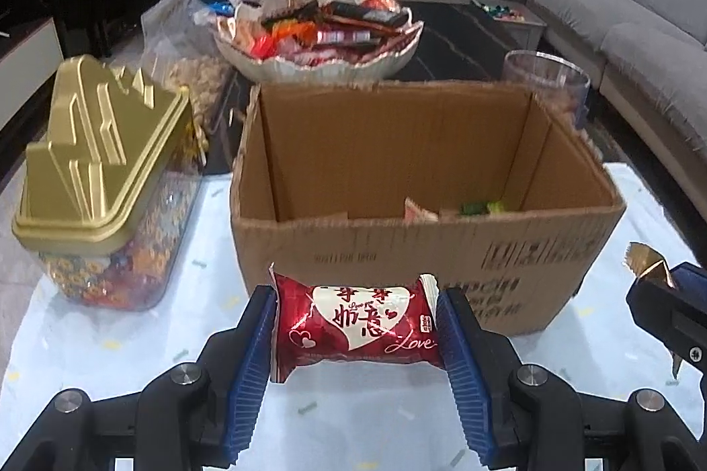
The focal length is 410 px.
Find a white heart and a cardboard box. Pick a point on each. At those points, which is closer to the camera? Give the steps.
White heart: at (364, 312), depth ~ 11.0 cm
Cardboard box: at (327, 167), depth ~ 35.9 cm
Depths: 11.0 < 35.9
Answer: white heart
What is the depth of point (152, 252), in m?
0.317
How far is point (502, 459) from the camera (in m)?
0.063
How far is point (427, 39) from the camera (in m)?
0.793
